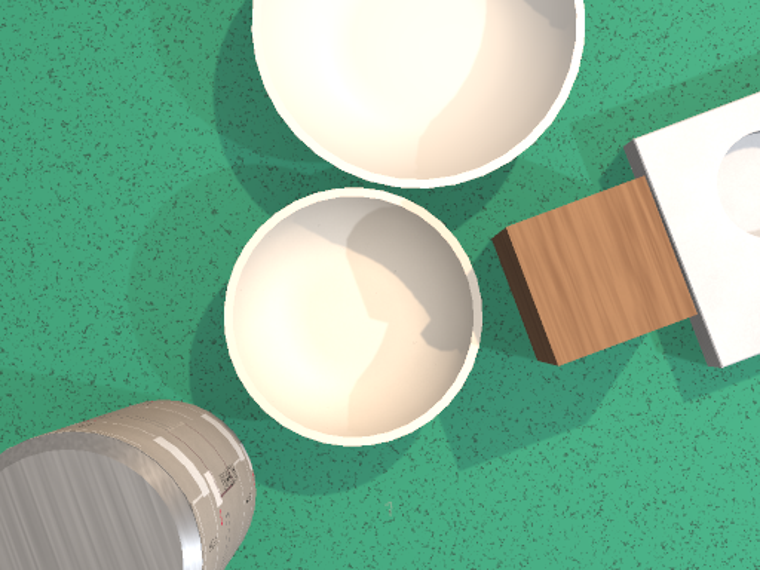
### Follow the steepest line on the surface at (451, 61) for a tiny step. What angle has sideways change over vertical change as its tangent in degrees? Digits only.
90

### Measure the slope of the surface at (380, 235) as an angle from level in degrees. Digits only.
40

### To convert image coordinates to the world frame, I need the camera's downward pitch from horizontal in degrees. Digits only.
88

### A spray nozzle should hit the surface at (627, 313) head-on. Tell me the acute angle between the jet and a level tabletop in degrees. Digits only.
90

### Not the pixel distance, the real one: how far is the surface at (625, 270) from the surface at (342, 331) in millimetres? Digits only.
104

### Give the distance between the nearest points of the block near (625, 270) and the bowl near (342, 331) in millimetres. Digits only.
12

